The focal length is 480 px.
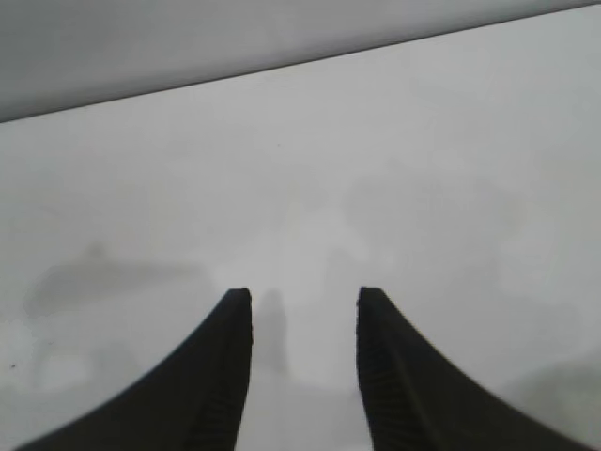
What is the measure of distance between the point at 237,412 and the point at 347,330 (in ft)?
0.470

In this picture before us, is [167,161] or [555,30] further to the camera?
[555,30]

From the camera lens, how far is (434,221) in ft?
0.877

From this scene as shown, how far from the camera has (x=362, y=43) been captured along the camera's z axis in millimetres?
298

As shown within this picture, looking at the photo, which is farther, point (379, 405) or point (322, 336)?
point (322, 336)

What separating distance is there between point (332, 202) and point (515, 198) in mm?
108

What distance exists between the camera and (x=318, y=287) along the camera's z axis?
245mm

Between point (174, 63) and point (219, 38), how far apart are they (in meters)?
0.028

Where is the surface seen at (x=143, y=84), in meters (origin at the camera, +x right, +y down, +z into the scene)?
(-0.088, -0.069, 0.263)

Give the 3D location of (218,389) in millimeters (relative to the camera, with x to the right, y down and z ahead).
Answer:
(-15, 30, 82)

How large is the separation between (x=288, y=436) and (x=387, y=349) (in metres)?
0.155

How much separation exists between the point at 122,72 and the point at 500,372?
0.814 ft

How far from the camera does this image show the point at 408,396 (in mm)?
74

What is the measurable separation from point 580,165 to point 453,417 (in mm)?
275

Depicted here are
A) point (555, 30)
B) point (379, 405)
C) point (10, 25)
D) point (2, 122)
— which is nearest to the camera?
point (379, 405)

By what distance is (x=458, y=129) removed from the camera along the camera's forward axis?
287 mm

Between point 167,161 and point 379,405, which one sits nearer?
point 379,405

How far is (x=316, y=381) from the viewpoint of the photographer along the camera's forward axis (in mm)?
232

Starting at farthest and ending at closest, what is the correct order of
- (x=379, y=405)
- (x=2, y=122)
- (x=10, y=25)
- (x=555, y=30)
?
(x=555, y=30), (x=2, y=122), (x=10, y=25), (x=379, y=405)

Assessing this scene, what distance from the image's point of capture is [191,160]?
0.820ft

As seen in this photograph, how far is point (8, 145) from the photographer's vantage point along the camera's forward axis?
0.768 feet

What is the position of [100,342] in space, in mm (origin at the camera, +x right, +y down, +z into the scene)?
(-92, 58, 218)

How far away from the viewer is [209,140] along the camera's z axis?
25.5 cm
